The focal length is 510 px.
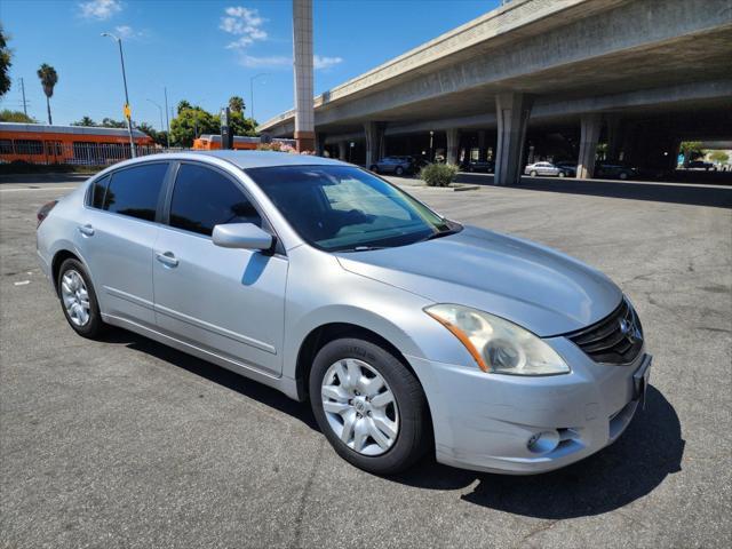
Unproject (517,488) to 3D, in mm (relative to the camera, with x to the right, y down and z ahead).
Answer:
(768, 1087, 2594)

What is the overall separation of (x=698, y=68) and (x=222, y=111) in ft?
67.0

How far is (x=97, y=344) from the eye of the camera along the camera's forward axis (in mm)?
4426

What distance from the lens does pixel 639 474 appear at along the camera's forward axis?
271cm

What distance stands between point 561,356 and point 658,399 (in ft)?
5.86

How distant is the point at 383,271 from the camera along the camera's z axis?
261 cm

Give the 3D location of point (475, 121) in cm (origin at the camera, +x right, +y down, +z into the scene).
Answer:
(1043, -1458, 4884)

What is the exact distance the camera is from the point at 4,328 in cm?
486

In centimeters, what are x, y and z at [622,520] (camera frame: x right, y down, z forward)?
(119, 114, 236)

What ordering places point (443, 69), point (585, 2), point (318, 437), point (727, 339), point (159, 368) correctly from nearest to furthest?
point (318, 437) → point (159, 368) → point (727, 339) → point (585, 2) → point (443, 69)

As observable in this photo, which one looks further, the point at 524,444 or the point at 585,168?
the point at 585,168

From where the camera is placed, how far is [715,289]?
21.6 ft

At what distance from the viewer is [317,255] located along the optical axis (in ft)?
9.32

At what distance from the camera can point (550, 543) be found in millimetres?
2219

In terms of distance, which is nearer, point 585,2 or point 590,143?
point 585,2

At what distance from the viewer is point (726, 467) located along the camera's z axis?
2785 millimetres

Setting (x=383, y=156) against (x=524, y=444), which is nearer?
(x=524, y=444)

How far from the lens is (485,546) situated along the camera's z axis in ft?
7.23

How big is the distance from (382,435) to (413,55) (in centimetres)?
2876

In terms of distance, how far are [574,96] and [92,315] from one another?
3446 cm

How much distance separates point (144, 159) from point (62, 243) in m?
1.12

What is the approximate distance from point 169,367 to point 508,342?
9.13ft

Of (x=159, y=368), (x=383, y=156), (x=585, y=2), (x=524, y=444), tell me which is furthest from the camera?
(x=383, y=156)
